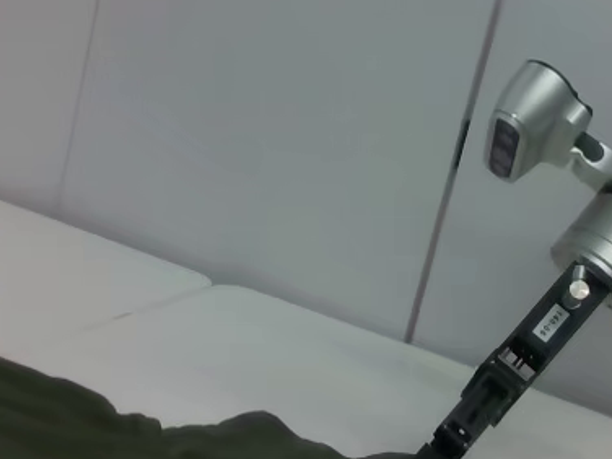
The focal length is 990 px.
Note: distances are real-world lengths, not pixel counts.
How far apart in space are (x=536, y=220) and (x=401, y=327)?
14.5cm

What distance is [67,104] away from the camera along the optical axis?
934mm

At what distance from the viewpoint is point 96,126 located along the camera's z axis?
0.927 m

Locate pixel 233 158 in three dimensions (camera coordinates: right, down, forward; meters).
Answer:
(-0.064, -0.063, 0.879)

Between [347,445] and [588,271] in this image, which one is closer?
[588,271]

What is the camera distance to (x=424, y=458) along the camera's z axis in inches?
19.97

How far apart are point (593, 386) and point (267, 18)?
404 millimetres

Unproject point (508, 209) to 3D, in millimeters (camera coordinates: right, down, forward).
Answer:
(162, -16, 794)

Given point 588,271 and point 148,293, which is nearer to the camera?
point 588,271

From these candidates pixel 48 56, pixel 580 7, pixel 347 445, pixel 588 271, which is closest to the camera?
pixel 588 271

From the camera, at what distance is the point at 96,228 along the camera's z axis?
3.088 feet

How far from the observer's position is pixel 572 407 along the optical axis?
778mm

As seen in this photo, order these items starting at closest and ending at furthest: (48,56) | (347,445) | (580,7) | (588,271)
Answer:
1. (588,271)
2. (347,445)
3. (580,7)
4. (48,56)

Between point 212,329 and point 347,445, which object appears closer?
point 347,445

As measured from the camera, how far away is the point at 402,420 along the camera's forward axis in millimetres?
665

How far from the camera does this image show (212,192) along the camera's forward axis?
89.2 centimetres

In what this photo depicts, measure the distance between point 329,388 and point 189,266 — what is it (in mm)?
260

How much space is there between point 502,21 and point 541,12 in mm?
30

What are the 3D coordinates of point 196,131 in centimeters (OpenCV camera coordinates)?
(-9.9, -8.9, 88.9)

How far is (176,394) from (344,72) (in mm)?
334

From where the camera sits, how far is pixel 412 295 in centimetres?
83.1

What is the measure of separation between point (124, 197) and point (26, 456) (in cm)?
45.8

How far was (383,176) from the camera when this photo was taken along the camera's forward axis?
0.830 m
